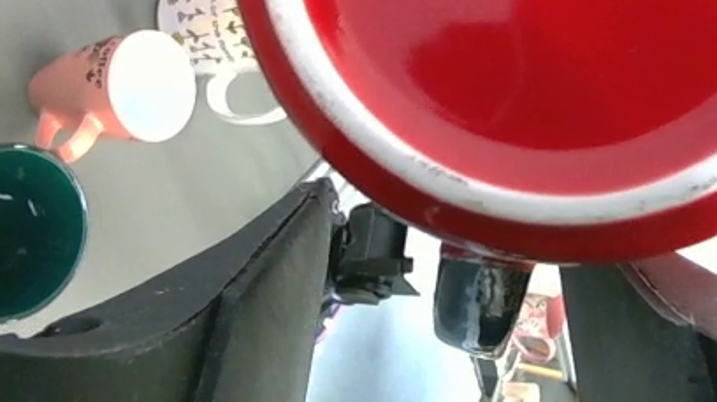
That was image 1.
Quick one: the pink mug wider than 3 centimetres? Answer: Yep
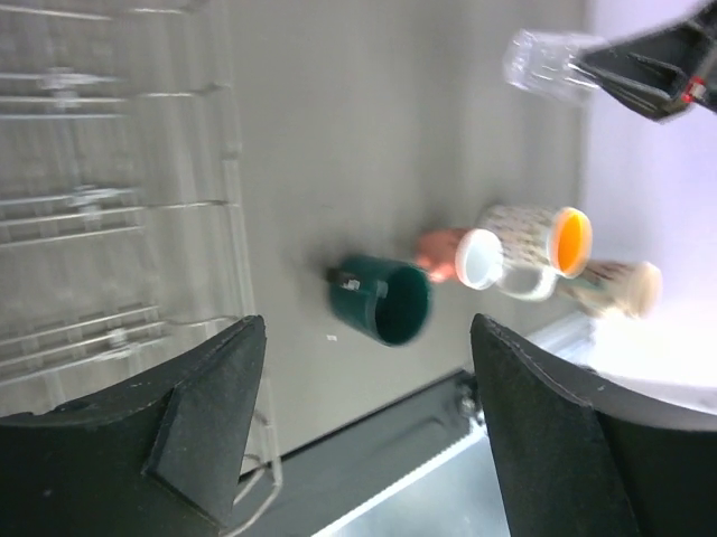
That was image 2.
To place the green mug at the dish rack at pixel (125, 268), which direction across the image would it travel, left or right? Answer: Left
